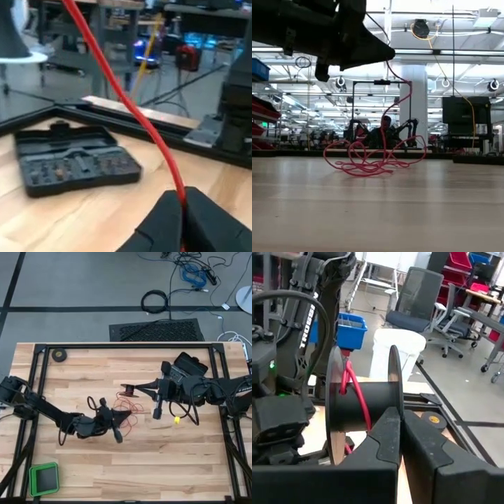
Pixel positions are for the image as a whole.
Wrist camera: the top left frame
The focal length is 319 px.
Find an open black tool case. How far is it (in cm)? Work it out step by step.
Pixel: (76, 160)
Opposite edges: (19, 164), (123, 148)
Size in pixels = √((123 − 19)² + (164 − 148)²) = 105 px
Physical size ≈ 15.4 cm
Depth = focal length × physical size / size in pixels = 319 × 15.4 / 105 = 46.8 cm
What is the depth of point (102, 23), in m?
2.606
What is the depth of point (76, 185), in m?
0.414
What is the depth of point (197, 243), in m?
0.081
